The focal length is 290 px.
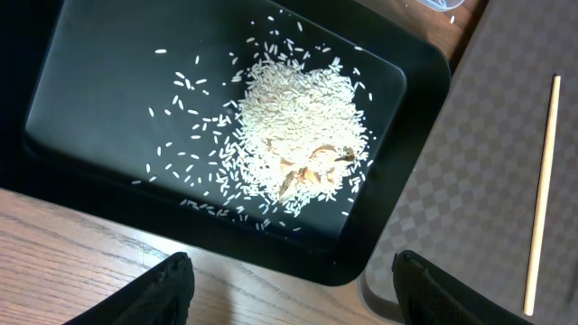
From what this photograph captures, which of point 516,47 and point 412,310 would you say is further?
point 516,47

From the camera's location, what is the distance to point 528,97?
0.853 ft

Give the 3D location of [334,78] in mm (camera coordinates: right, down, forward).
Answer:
(34, -65, 227)

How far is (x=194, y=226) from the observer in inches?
8.47

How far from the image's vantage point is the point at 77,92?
0.655 ft

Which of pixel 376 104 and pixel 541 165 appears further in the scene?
pixel 541 165

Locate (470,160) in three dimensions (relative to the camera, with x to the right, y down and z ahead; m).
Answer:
(0.162, -0.002, 0.262)

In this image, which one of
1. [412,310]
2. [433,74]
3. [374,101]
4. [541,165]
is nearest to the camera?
[412,310]

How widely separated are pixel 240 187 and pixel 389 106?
13.7cm

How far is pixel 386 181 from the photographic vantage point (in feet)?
0.77

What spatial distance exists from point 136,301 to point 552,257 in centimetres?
39.1

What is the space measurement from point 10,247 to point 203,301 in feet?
0.48

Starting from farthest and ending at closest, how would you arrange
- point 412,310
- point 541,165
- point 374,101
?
point 541,165 > point 374,101 > point 412,310

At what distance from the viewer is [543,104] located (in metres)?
0.26

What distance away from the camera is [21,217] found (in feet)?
0.69

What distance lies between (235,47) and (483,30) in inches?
8.00

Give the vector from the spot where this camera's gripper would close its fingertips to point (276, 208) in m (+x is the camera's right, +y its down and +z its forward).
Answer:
(-0.011, 0.003, 0.145)

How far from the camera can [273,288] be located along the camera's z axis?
0.26m

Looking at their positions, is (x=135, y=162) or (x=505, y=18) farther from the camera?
(x=505, y=18)

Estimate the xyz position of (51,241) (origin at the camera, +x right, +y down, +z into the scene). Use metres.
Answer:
(-0.178, 0.059, 0.216)

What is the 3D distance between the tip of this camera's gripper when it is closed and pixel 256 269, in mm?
167

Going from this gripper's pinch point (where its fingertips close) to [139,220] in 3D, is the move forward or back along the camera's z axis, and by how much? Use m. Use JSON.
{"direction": "forward", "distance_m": 0.097}

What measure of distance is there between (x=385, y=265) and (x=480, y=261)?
102 mm

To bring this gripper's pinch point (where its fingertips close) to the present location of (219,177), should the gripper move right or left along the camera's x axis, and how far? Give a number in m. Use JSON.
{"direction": "left", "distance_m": 0.055}

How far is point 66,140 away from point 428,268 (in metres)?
0.24

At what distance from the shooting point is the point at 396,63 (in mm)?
231

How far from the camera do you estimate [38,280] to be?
220 millimetres
